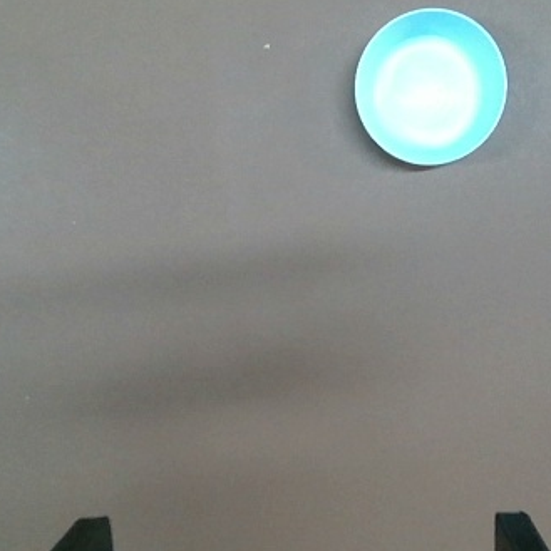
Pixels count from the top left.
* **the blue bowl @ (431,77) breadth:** 12.4 centimetres
